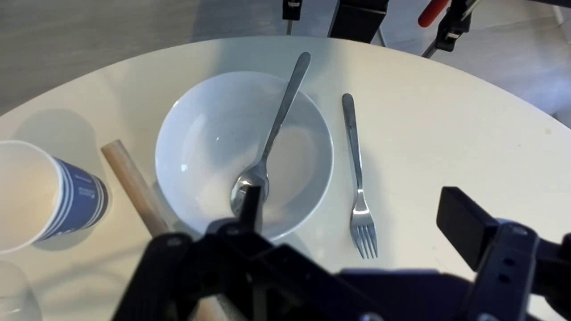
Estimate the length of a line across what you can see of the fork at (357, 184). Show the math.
Real size ~ 19.4 cm
Opposite edges: (347, 93), (366, 258)
Apparent size = sqrt((366 - 347)**2 + (258 - 93)**2) = 166 px
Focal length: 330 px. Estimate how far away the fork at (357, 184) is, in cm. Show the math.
Depth = focal length * real size / apparent size = 330 * 19.4 / 166 = 38.6 cm
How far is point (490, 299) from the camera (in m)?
0.07
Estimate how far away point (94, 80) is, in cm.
38.8
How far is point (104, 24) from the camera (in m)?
1.18
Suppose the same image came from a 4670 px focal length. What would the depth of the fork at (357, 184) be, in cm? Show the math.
Depth = focal length * real size / apparent size = 4670 * 19.4 / 166 = 545.8 cm
